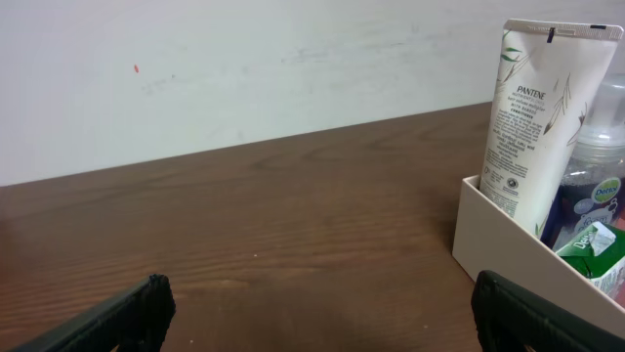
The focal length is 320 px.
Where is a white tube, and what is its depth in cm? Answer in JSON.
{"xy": [557, 54], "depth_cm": 18.7}
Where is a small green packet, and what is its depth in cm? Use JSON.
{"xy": [593, 252], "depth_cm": 21.4}
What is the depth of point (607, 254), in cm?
21.2
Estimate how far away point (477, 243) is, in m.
0.27
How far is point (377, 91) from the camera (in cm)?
59.9
